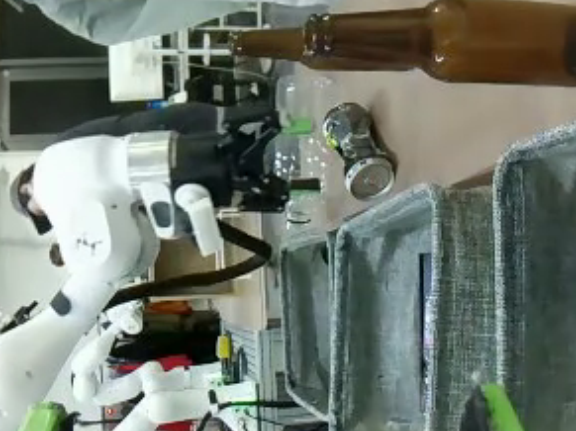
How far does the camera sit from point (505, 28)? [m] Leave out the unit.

0.408

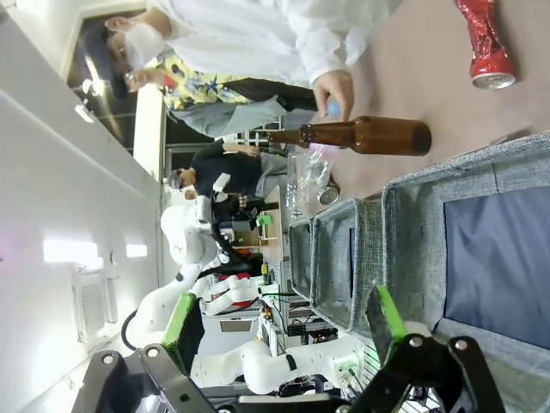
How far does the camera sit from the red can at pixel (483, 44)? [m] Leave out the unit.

0.235

